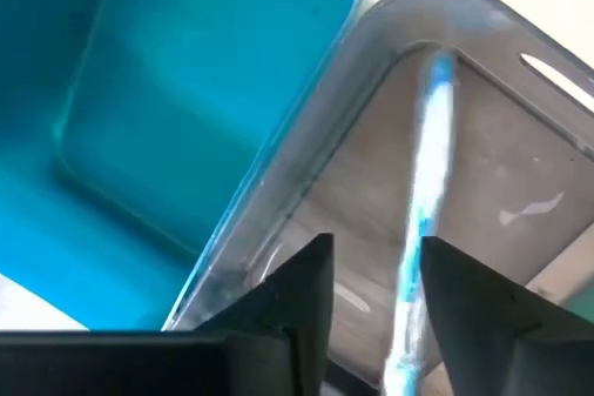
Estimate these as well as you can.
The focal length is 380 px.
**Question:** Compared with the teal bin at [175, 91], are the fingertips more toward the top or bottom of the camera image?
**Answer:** bottom

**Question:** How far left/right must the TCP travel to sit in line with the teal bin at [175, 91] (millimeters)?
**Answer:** left: 100 mm

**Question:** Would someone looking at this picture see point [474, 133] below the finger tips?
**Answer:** no

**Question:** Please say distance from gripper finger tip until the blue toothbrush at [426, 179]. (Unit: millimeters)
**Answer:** 80 mm

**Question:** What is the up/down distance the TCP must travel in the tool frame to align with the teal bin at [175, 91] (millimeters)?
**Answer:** up: 37 mm

